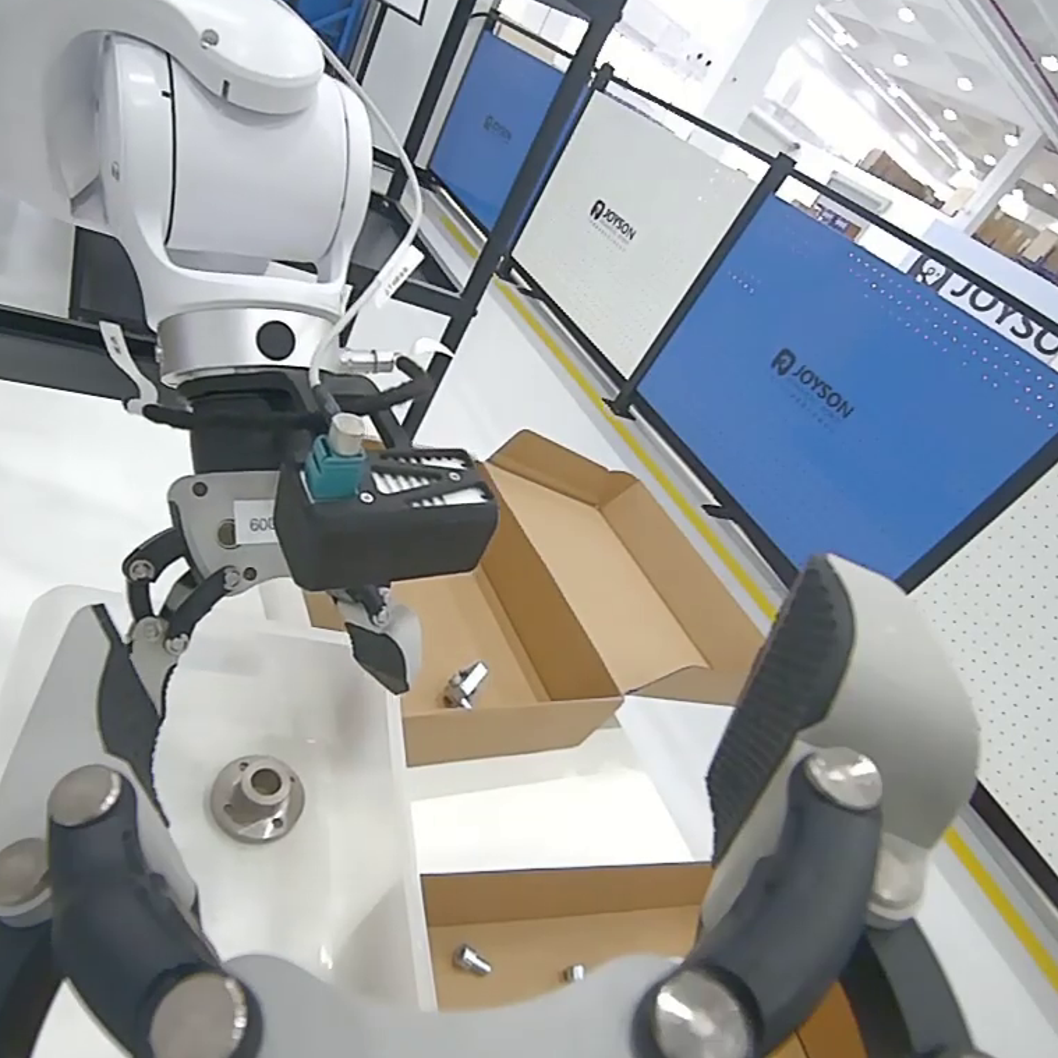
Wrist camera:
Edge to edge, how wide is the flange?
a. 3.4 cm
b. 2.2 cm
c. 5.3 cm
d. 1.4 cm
c.
